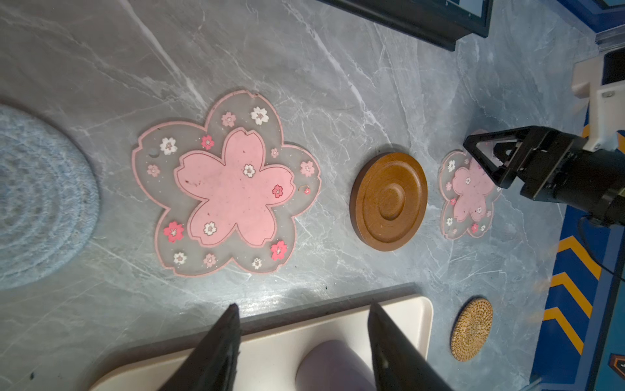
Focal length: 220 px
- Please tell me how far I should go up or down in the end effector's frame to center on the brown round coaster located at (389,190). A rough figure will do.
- You'd move 3 centimeters down.
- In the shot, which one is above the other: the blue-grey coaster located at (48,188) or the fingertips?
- In the shot, the blue-grey coaster located at (48,188) is above the fingertips.
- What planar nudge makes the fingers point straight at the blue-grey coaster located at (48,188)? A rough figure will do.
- Shift it 16 centimeters left and 3 centimeters up.
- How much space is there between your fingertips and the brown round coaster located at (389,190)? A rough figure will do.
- Looks like 20 centimeters.
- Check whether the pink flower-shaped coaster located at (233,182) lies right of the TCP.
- No.
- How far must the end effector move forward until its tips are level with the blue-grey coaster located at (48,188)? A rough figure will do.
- 7 centimeters ahead.
